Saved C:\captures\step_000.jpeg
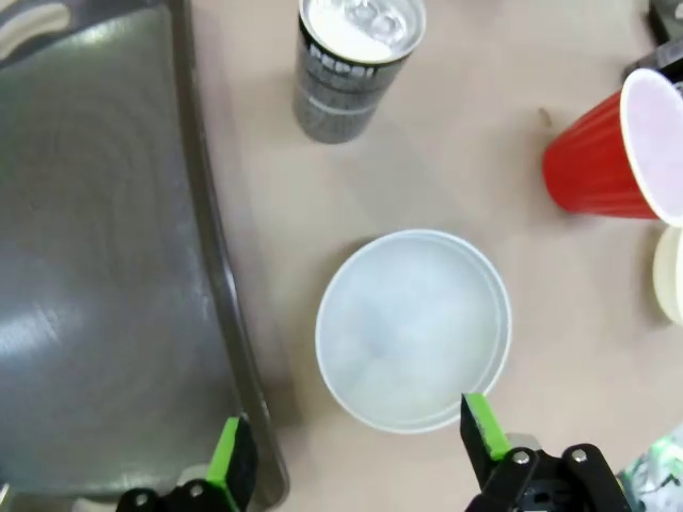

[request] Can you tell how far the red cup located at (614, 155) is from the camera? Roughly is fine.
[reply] It's roughly 17 cm from the lens.
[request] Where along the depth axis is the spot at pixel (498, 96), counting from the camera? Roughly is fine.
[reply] 27 cm from the camera.
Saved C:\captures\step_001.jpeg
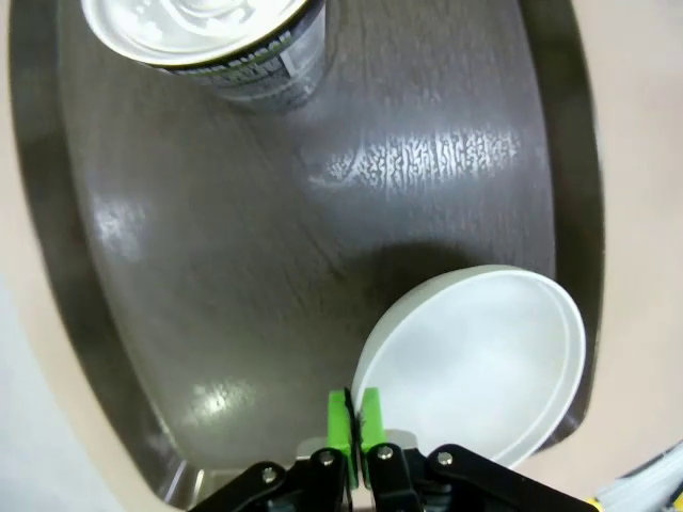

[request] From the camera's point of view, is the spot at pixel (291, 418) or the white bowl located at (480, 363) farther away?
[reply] It's the spot at pixel (291, 418).
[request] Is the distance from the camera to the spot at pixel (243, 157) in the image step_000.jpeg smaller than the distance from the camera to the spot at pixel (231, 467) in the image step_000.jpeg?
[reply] Nope.
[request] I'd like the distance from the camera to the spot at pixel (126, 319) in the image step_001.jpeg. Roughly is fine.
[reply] Its depth is about 18 cm.
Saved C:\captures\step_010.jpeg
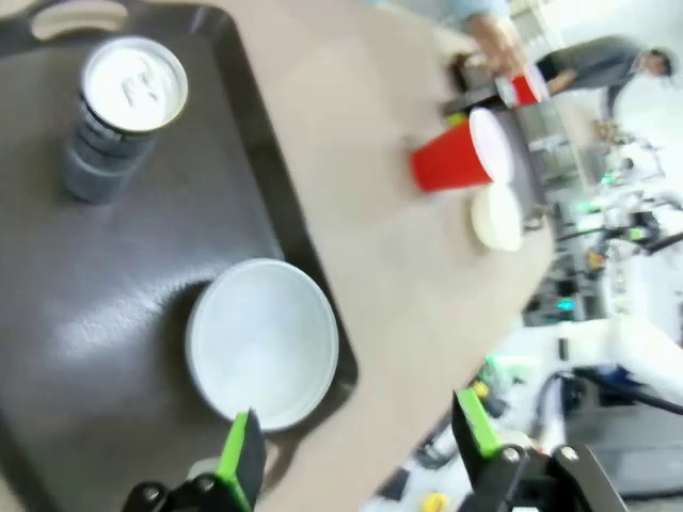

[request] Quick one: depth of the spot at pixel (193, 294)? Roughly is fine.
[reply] 26 cm from the camera.
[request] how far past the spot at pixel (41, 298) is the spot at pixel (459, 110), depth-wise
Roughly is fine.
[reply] Just about 32 cm.
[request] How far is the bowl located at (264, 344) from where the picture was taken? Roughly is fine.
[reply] Roughly 27 cm from the viewpoint.
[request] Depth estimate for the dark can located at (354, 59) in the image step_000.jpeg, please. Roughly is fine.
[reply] 14 cm from the camera.
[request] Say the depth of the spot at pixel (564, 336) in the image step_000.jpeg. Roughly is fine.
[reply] The spot at pixel (564, 336) in the image step_000.jpeg sits about 29 cm away.
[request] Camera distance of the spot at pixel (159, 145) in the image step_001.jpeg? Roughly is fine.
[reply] It's 16 cm away.
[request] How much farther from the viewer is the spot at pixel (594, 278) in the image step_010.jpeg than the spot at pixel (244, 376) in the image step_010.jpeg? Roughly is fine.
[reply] The spot at pixel (594, 278) in the image step_010.jpeg is 185 cm farther back.
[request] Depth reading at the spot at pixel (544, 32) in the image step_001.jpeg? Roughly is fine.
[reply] Depth: 16 cm.
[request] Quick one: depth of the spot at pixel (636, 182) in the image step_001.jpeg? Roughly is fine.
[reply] It's 20 cm away.
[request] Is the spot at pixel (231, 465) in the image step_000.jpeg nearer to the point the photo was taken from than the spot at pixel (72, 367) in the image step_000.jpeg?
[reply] Yep.
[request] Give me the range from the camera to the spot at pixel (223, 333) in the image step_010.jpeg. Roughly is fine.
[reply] That's 25 cm.
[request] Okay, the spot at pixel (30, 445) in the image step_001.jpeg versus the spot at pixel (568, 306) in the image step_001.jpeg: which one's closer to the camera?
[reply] The spot at pixel (568, 306) in the image step_001.jpeg is nearer.
